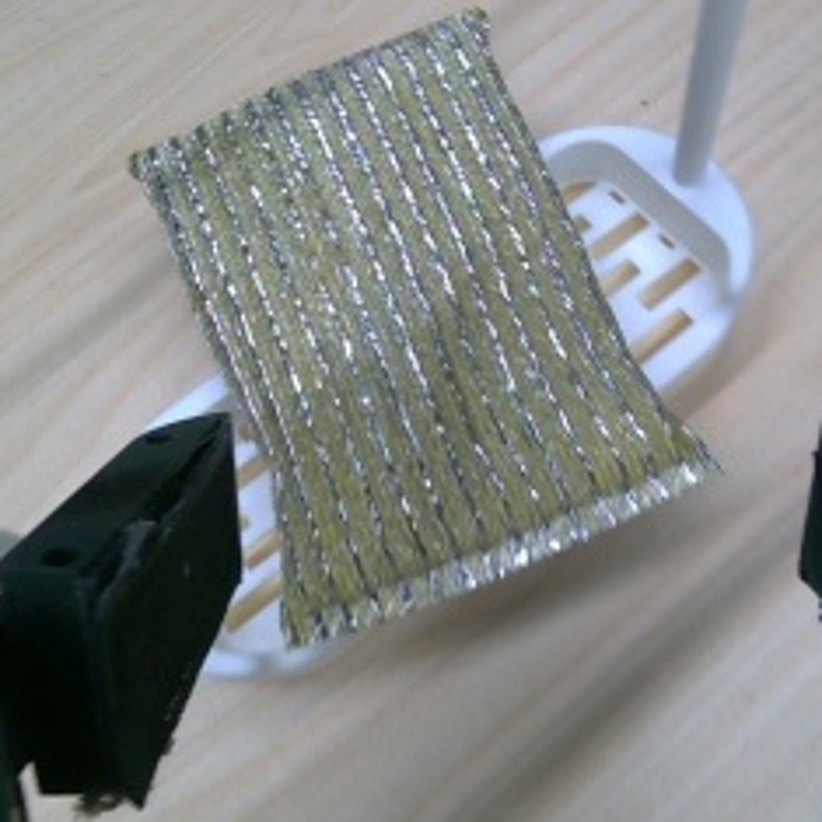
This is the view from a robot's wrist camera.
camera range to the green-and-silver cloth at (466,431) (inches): 6.2
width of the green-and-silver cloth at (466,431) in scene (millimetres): 80
